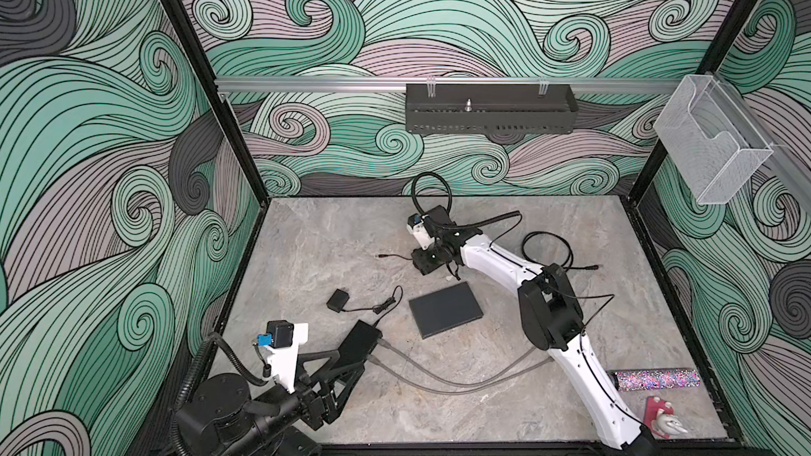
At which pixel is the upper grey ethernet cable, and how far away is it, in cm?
(386, 345), 92.2 cm
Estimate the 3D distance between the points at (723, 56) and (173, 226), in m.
1.31
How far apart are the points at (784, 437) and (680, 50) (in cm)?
85.9
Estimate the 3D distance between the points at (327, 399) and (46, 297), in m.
0.45
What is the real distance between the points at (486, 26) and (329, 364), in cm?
78.7
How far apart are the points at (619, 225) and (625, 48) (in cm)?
50.5
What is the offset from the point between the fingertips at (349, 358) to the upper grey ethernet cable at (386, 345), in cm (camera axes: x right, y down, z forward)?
2.2, 7.1, 30.9
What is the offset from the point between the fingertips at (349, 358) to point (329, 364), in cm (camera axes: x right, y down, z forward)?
-3.5, 1.2, 1.2
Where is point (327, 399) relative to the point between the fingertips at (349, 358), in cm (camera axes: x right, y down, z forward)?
-1.1, 2.5, -8.8
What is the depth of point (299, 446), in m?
0.66
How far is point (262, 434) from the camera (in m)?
0.49
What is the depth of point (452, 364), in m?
0.90
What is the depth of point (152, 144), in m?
0.79
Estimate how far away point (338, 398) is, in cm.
55.3
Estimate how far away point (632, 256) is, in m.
1.11
